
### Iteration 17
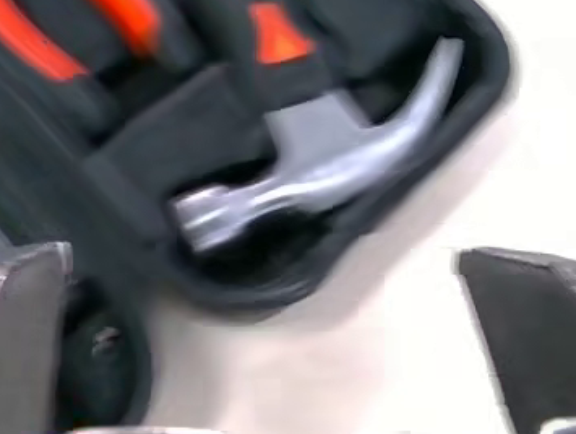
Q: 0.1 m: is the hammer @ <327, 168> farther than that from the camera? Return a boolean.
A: True

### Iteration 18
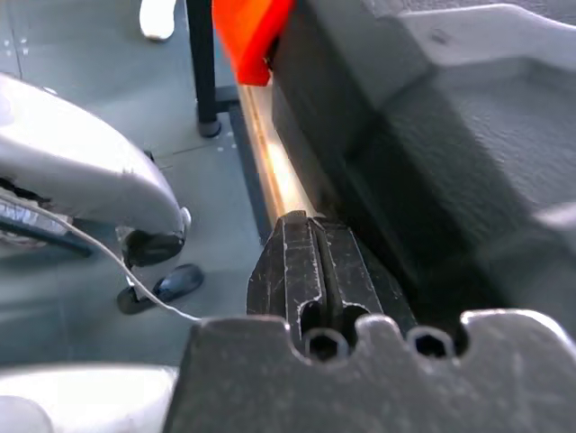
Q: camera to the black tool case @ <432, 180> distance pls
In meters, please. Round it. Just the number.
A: 0.08
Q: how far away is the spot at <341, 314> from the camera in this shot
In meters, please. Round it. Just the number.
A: 0.06
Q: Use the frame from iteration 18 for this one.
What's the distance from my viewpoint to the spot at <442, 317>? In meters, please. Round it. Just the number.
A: 0.08
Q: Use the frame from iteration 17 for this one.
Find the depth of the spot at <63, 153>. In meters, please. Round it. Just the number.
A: 0.18
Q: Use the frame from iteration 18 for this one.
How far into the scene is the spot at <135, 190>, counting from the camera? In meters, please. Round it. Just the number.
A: 0.38
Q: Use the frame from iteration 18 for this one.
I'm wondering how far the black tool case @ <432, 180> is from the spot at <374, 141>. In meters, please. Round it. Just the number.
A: 0.02
